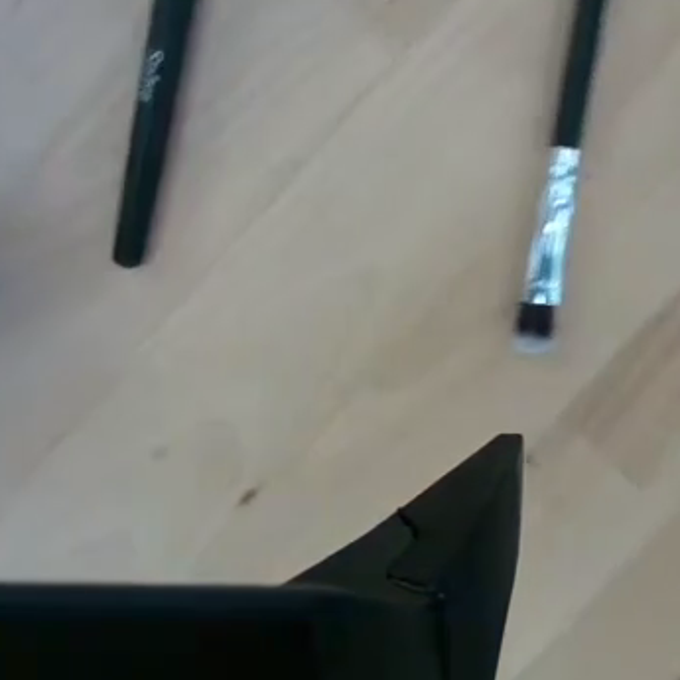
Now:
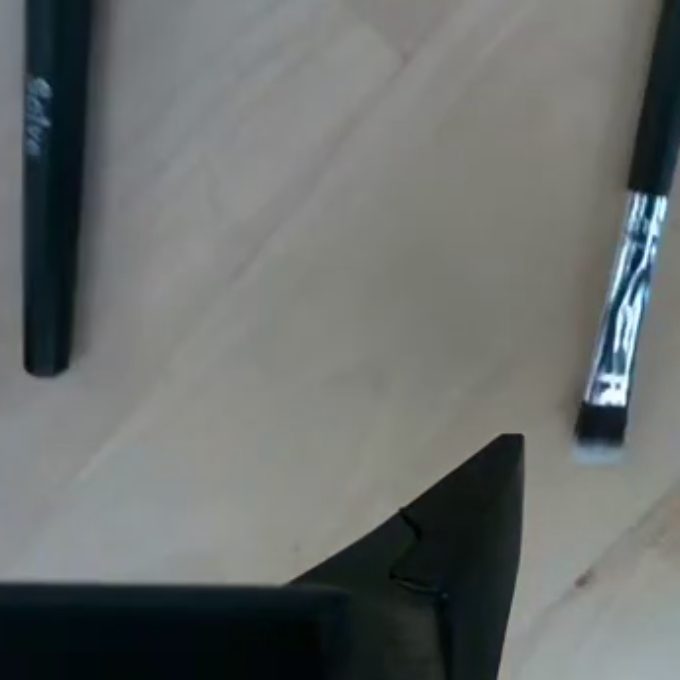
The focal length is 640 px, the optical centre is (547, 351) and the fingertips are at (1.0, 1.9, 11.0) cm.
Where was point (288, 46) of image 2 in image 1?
[320, 44]
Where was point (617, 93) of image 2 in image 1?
[543, 81]
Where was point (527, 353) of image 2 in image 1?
[480, 264]
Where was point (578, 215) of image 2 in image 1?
[516, 164]
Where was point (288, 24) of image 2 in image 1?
[321, 30]
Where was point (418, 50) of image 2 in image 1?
[406, 51]
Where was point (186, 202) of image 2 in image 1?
[241, 146]
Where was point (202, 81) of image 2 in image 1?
[260, 63]
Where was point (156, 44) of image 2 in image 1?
[233, 36]
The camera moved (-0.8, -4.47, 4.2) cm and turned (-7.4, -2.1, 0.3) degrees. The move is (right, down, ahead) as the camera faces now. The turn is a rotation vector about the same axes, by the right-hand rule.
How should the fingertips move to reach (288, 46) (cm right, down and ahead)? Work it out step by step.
Match in image 1: (320, 44)
Lens distortion: small
With the camera's turn undone = (320, 44) rotated by (7.4, 2.1, -0.3) degrees = (328, -59)
Shift in y = -59 − 46 = -105 px
Pixels from centre = -59 − 351 = -410 px
Depth = (focal length × move down − pixels from centre × move ahead) / shift = (640 × (-4.47) − (-410) × 4.2) / (-105) = (-2860.8 − (-1722)) / (-105) = -1138.8 / (-105) = 10.8 cm
Right of the camera = (x − centre x) × depth / focal length = (288 − 547) × 10.8 / 640 = -4.4 cm
Down from the camera = (y − centre y) × depth / focal length = (46 − 351) × 10.8 / 640 = -5.1 cm
From the fingertips = (right, down, depth) − fingertips = (-4.4, -5.1, 10.8) − (1.0, 1.9, 11.0) = (-5.4, -7.0, -0.2) cm
Is that point where the fingertips would close? no
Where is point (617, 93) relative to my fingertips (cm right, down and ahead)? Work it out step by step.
Match in image 1: (543, 81)
Lens distortion: small
With the camera's turn undone = (543, 81) rotated by (7.4, 2.1, -0.3) degrees = (565, -23)
Shift in y = -23 − 93 = -116 px
Pixels from centre = -23 − 351 = -374 px
Depth = (focal length × move down − pixels from centre × move ahead) / shift = (640 × (-4.47) − (-374) × 4.2) / (-116) = (-2860.8 − (-1570.8)) / (-116) = -1290 / (-116) = 11.1 cm
Right of the camera = (x − centre x) × depth / focal length = (617 − 547) × 11.1 / 640 = 1.2 cm
Down from the camera = (y − centre y) × depth / focal length = (93 − 351) × 11.1 / 640 = -4.5 cm
From the fingertips = (right, down, depth) − fingertips = (1.2, -4.5, 11.1) − (1.0, 1.9, 11.0) = (0.2, -6.4, 0.1) cm
Is that point where the fingertips would close? no
